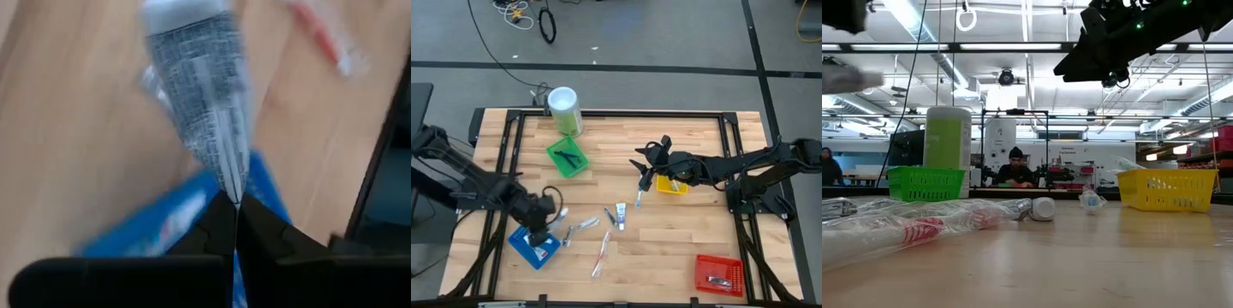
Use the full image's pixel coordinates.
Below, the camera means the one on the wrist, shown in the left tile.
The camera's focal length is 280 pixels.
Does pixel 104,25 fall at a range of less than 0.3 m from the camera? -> Yes
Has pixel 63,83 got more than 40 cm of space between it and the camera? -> No
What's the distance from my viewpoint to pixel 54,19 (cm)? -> Close to 17.5 cm.
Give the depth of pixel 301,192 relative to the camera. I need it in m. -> 0.263 m.
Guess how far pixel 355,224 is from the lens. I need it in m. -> Depth: 0.296 m.
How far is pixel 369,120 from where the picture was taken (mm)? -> Roughly 287 mm.
